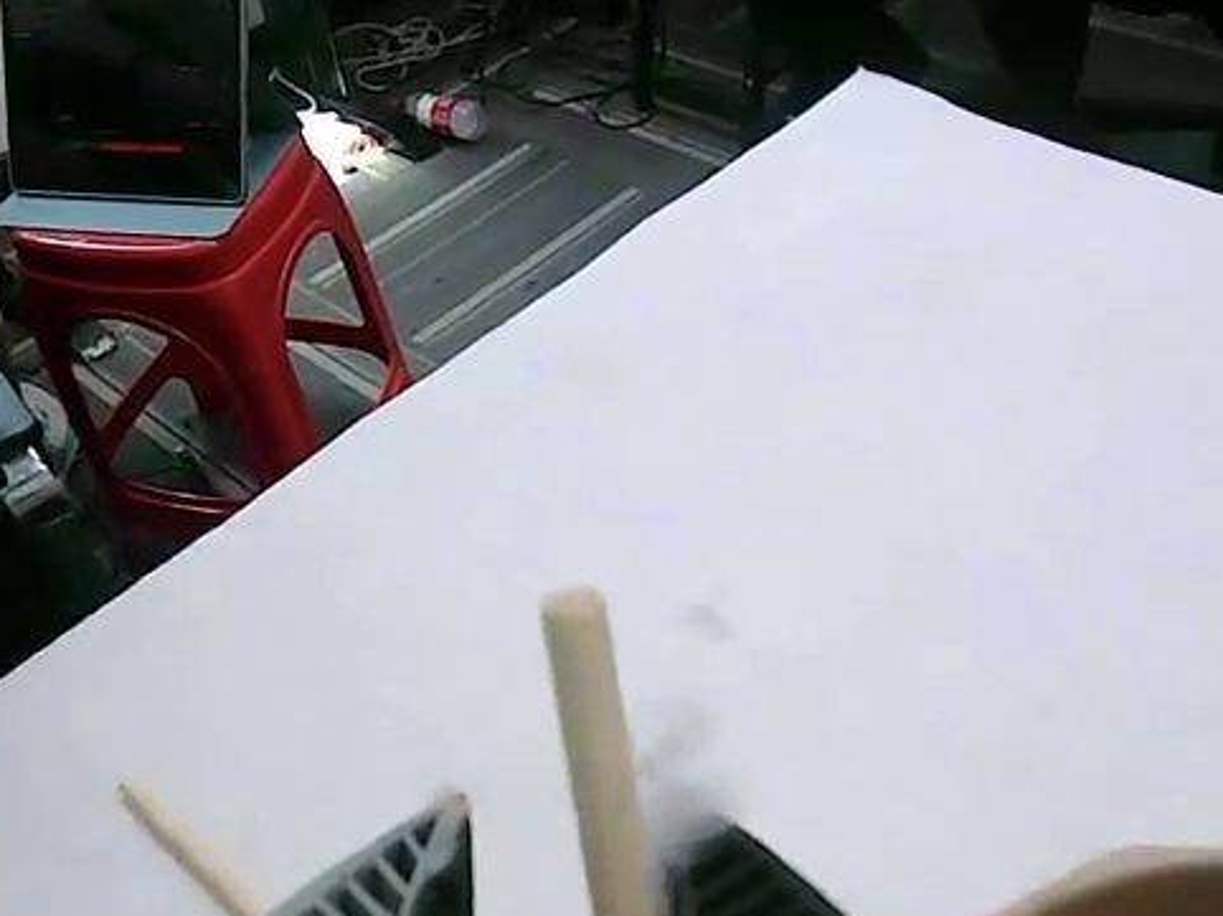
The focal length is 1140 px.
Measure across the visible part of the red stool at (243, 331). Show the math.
True size ≈ 38.9 cm
Edges: (61, 399), (375, 282)
Apparent size = √((375 - 61)² + (399 - 282)²) = 335 px
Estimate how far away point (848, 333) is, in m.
0.444
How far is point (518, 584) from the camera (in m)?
0.384
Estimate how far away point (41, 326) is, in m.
1.223
